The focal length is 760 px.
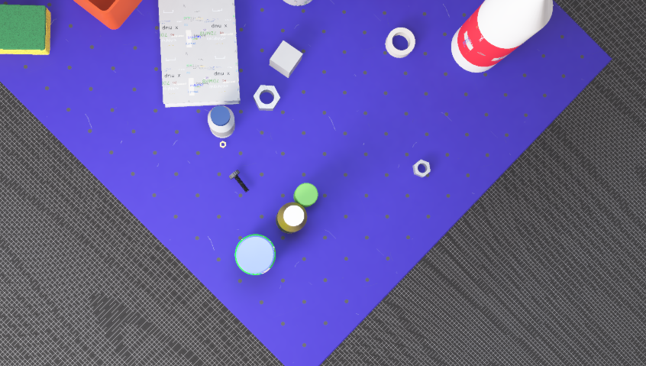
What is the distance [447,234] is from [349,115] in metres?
0.744

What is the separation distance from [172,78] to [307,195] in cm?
29.2

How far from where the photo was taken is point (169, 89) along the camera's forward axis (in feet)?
4.034

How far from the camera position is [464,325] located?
191.4 centimetres

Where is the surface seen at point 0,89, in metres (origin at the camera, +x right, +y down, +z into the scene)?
(-0.795, -0.231, 1.861)

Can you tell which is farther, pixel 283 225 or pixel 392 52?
pixel 392 52

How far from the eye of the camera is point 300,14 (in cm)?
129.2

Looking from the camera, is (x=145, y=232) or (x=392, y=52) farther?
(x=145, y=232)

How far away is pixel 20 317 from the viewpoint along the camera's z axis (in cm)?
181.5

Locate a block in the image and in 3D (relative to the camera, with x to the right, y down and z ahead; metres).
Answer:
(285,59), at (-0.061, -0.204, 1.243)

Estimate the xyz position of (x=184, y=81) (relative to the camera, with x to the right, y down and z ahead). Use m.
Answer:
(-0.226, -0.166, 1.233)

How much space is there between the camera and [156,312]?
1.846 m

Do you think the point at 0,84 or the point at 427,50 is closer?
the point at 427,50

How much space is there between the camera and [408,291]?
6.261ft

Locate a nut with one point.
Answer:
(418, 172)

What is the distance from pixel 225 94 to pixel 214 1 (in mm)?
157

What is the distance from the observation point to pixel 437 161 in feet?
4.235

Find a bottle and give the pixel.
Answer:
[291, 218]

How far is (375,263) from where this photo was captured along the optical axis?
126.5 cm

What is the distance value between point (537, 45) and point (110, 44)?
0.734m
